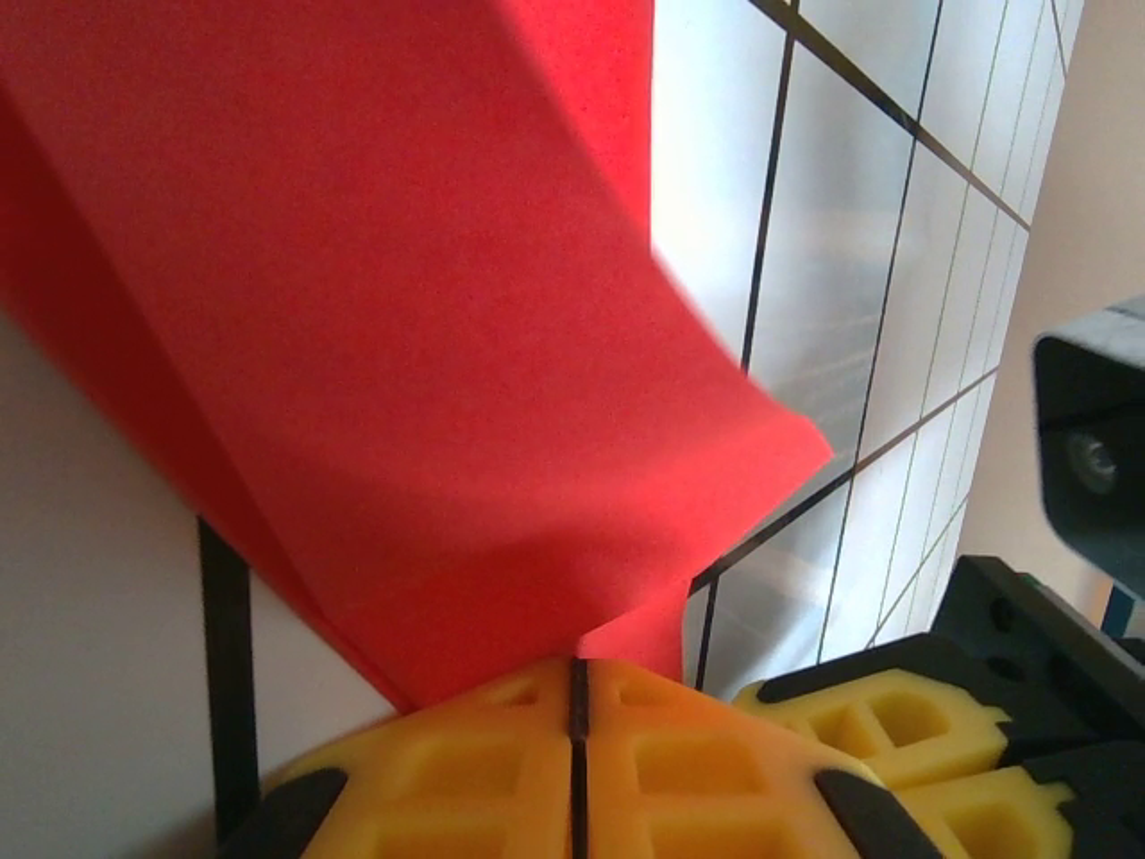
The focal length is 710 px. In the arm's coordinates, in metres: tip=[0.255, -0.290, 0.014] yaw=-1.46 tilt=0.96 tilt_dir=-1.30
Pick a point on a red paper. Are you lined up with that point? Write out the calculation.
Red paper: pixel (319, 240)
Going straight down, the gripper lands at: (537, 671)
Error right in the picture ≈ -0.030 m
Error up in the picture ≈ 0.060 m
Picture right, in the arm's axes = (cos(yaw), sin(yaw)) = (cos(-1.46), sin(-1.46)) = (0.111, -0.994)
Picture up, in the arm's axes = (-sin(yaw), cos(yaw)) = (0.994, 0.111)
Move = error right × picture right + error up × picture up = -0.030 × (0.111, -0.994) + 0.060 × (0.994, 0.111) = (0.056, 0.036) m
New position = tip + move = (0.255, -0.290) + (0.056, 0.036) = (0.311, -0.254) m
Length of the move = √(0.056² + 0.036²) = 0.067 m
Lined up (within 0.02 m)? 0.067 ≥ 0.02, so no
